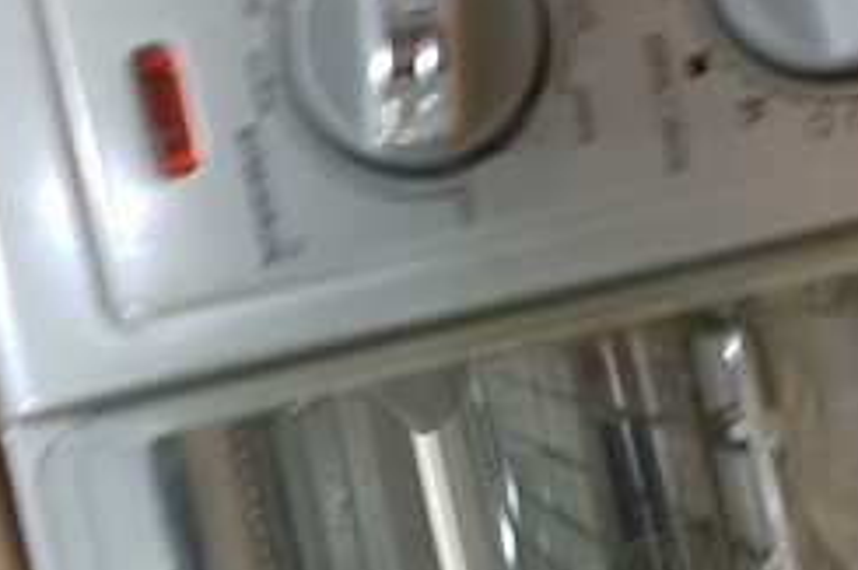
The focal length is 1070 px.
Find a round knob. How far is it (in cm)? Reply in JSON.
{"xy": [404, 29], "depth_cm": 13.5}
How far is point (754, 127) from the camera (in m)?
0.158
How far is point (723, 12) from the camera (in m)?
0.158
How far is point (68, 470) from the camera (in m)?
0.168
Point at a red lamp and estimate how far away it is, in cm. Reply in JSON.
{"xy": [169, 110], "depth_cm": 15.9}
